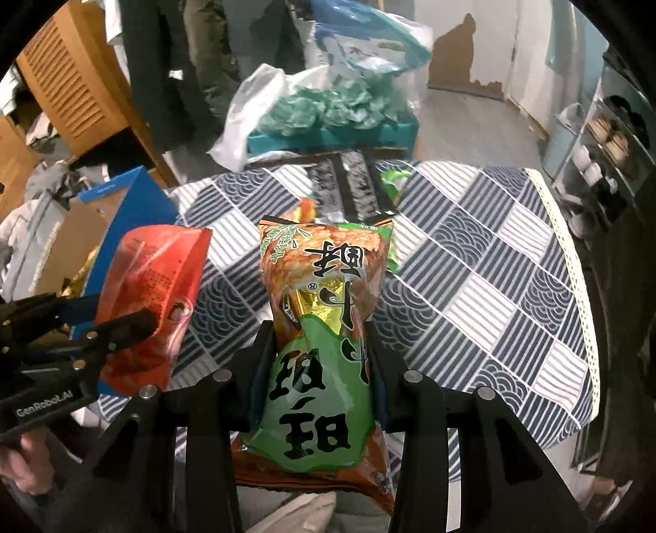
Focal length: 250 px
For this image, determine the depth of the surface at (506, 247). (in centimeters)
26.4 centimeters
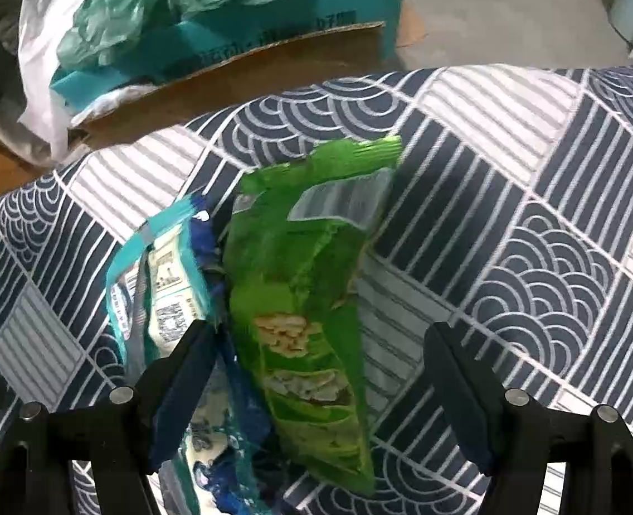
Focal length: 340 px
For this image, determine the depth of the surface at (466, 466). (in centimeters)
13.3 centimeters
